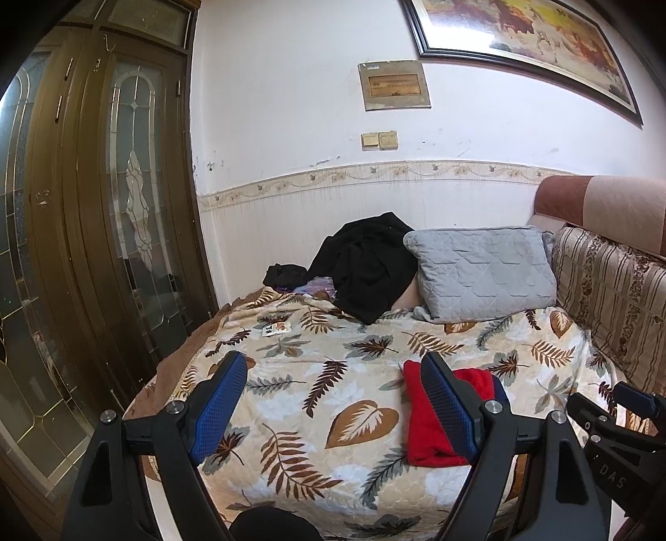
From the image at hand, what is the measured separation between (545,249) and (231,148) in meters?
1.62

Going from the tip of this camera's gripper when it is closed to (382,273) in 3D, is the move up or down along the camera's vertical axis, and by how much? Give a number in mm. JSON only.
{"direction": "up", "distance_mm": 81}

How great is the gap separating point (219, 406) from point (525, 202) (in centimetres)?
142.9

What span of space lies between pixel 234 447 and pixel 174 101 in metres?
1.63

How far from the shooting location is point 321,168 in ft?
3.81

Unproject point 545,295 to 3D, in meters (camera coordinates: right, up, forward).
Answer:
(0.789, -0.035, 0.698)

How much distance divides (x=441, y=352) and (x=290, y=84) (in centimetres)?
140.2

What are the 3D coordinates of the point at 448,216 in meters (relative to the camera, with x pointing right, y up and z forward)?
(0.556, 0.332, 1.096)

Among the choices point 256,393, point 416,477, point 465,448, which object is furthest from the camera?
point 256,393

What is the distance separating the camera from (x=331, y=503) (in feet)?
1.02

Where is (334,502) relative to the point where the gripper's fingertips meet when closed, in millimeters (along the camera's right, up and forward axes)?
(5, -324, 182)

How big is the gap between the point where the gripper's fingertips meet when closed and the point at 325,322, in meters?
0.76

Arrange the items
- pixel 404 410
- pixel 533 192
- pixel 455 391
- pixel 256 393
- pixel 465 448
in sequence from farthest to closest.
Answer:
pixel 533 192, pixel 256 393, pixel 404 410, pixel 455 391, pixel 465 448

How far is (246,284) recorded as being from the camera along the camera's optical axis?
1.49m

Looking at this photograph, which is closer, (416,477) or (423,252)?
(416,477)

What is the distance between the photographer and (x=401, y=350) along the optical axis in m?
0.69

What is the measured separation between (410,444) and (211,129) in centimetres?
168.3

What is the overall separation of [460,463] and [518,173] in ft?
4.18

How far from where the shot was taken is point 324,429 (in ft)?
1.47

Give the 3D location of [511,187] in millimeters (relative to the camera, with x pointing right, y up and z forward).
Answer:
(888, 487, 964)

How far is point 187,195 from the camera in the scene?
1202 millimetres

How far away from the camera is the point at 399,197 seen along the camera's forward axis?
1125 millimetres

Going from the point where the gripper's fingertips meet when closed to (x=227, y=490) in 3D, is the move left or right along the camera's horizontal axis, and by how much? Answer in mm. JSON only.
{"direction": "left", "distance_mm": 192}

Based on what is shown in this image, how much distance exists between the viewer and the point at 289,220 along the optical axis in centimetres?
128.6

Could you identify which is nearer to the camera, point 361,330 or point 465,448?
point 465,448

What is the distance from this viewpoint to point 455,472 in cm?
30.9

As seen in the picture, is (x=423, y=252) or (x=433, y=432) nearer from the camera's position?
(x=433, y=432)
